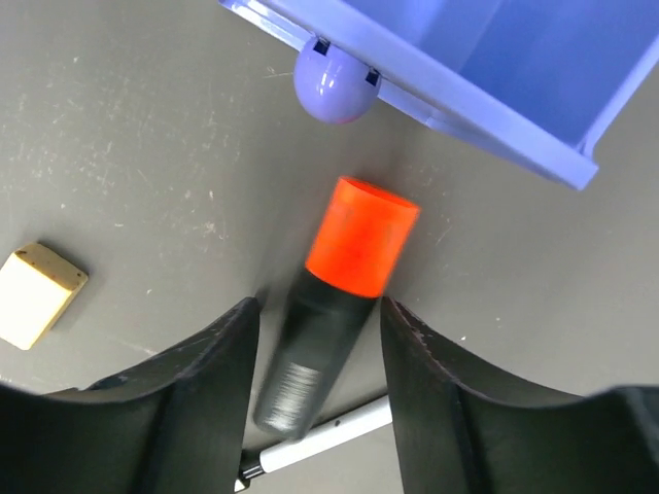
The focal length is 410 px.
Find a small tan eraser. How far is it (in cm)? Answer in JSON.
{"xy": [39, 283], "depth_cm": 13.4}
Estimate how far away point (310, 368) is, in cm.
14.2
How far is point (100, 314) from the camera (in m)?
0.152
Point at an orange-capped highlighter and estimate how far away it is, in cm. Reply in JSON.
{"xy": [367, 225], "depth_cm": 12.2}
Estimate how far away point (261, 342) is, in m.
0.158
